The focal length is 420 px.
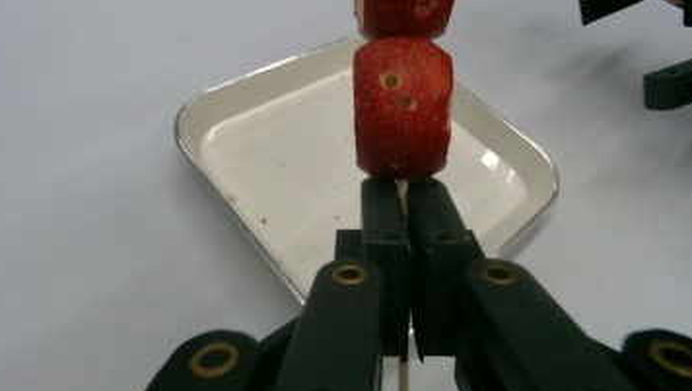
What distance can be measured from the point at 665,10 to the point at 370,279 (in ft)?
1.567

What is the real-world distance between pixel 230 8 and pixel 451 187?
0.195 metres

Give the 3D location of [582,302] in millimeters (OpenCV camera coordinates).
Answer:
(108, 49, 191)

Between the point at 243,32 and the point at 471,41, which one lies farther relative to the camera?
the point at 471,41

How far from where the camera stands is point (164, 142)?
0.211 metres

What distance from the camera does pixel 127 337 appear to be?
156 mm

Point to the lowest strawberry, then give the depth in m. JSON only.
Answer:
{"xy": [405, 107], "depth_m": 0.087}

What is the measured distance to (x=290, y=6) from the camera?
29.8 cm

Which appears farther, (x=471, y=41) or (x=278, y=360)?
(x=471, y=41)

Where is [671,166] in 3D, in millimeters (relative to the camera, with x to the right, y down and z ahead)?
(203, -18, 255)

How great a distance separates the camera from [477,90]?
0.896 feet

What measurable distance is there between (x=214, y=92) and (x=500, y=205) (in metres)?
0.156

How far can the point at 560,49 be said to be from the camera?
31.9 cm

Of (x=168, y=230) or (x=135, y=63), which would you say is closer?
(x=168, y=230)

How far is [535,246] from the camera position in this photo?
0.206m

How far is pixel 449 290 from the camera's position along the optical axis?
0.077 meters

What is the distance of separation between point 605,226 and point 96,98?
27.6 centimetres

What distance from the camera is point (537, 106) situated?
0.896 feet
